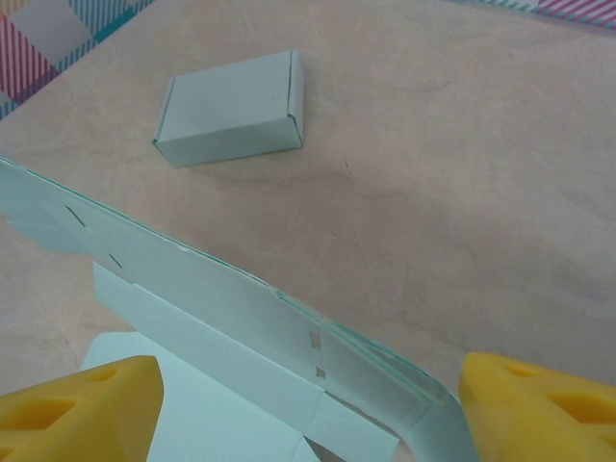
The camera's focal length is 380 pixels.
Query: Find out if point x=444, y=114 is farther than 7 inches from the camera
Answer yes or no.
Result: yes
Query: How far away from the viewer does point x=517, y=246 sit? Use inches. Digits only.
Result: 11.2
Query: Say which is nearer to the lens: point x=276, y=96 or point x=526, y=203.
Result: point x=526, y=203
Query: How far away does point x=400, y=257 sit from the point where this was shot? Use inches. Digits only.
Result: 12.0
